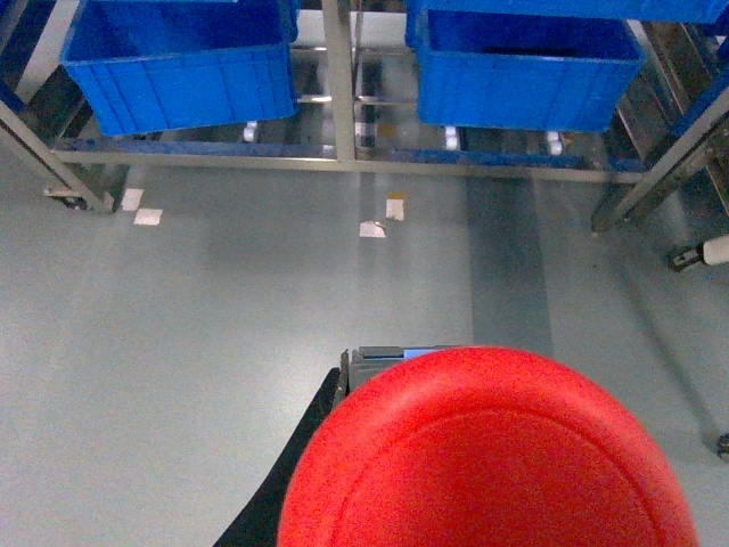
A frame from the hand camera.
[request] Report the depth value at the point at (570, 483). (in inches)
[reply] Approximately 2.7 in.
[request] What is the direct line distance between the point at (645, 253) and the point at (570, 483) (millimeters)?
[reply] It comes to 1305 mm.
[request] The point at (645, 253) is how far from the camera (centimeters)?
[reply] 118.1 cm or so.
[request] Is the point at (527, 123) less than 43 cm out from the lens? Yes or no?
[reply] No
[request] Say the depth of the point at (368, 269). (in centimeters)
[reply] Estimated at 116.3 cm.
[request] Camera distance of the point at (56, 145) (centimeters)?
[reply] Roughly 98.6 cm.
